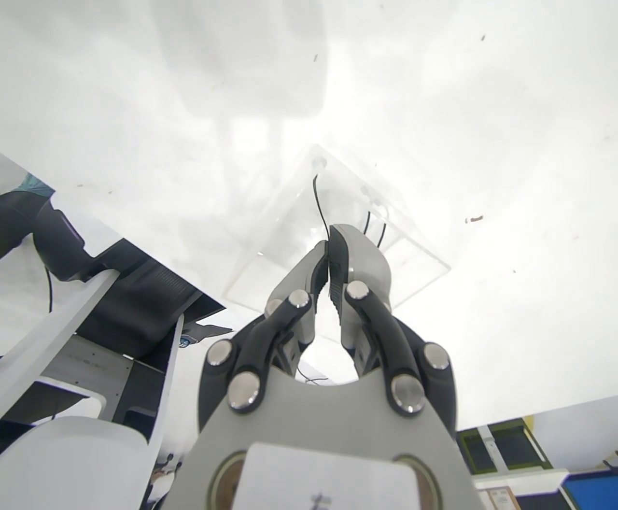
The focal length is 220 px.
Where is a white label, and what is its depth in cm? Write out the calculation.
Location: (280, 477)
Endpoints: (241, 476), (415, 476)
Apparent size = 415 - 241 = 174 px
True size ≈ 3.6 cm
Depth = focal length * true size / apparent size = 220 * 3.6 / 174 = 4.6 cm
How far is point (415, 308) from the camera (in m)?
0.207
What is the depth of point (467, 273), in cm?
18.4
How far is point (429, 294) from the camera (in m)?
0.197
